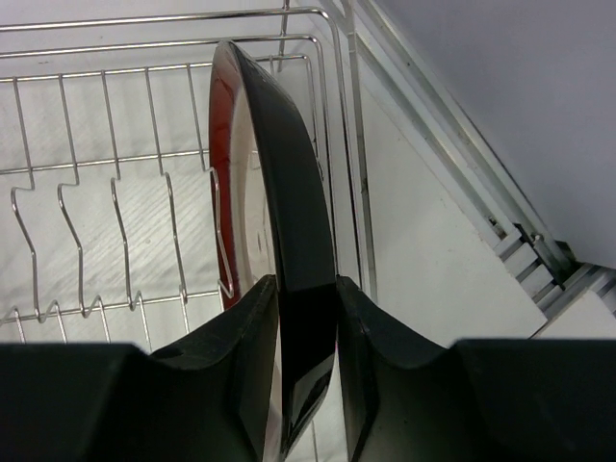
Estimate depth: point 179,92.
29.3 cm
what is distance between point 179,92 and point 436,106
22.3 cm
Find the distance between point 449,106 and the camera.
34.6 cm
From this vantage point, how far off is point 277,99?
13.8 cm
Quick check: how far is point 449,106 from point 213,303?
27.4 cm
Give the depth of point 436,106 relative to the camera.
34.4 cm
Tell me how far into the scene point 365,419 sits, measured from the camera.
6.5 cm
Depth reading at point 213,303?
31.9 cm
